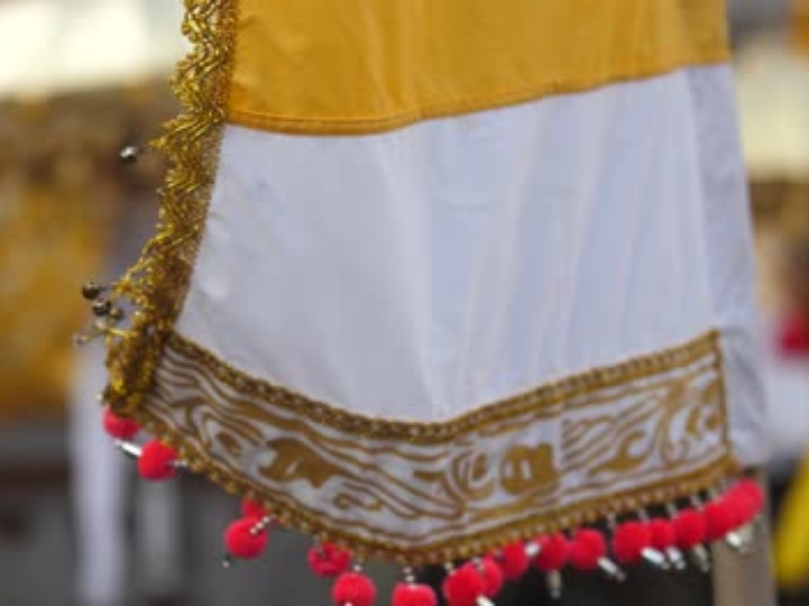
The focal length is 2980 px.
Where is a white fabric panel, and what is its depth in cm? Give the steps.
Position in the image: (472, 249)
Endpoints: (187, 304), (743, 203)
Size in the image = √((743 - 187)² + (304 - 203)²) = 565 px
Physical size ≈ 25.4 cm
Distance from the camera = focal length × physical size / size in the image = 2980 × 25.4 / 565 = 134.0 cm
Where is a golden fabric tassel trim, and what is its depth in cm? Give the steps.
Position in the image: (453, 457)
Endpoints: (155, 434), (729, 448)
Size in the image = √((729 - 155)² + (448 - 434)²) = 574 px
Physical size ≈ 25.6 cm
Distance from the camera = focal length × physical size / size in the image = 2980 × 25.6 / 574 = 132.9 cm
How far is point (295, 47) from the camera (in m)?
1.29
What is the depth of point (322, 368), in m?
1.30
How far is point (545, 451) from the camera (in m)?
1.38
